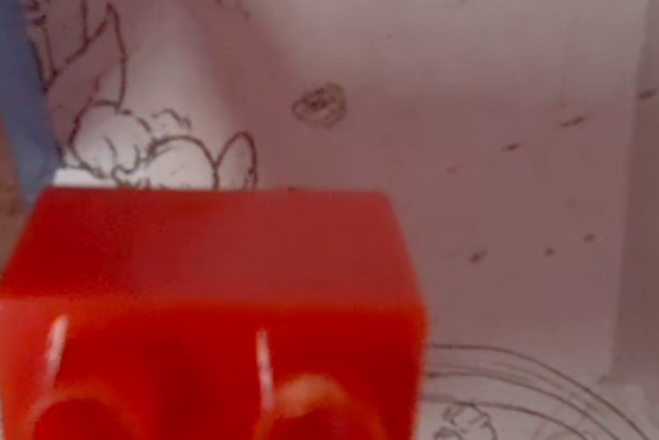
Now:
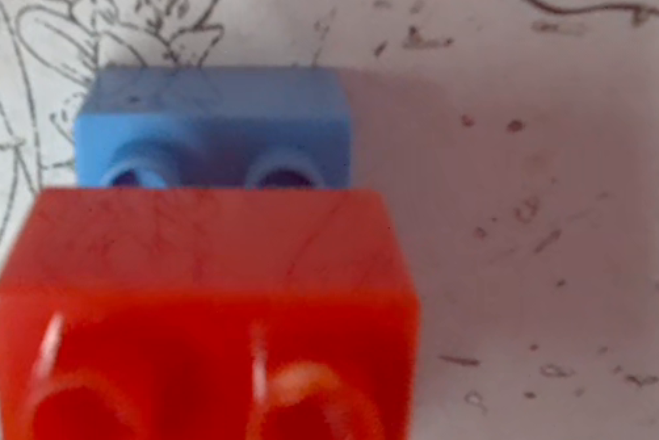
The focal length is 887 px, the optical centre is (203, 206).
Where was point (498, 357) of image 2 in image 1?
out of view
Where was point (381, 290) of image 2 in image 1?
on the gripper
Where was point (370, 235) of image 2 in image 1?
on the gripper
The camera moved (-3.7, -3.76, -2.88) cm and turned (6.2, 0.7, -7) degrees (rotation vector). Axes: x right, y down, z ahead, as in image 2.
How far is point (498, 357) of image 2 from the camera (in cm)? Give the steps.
Same point in image 1: out of view, so can't triangulate
Depth ≈ 13.1 cm
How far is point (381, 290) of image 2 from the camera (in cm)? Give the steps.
Same point in image 1: it moves with the camera, so can't triangulate
Depth ≈ 6.5 cm
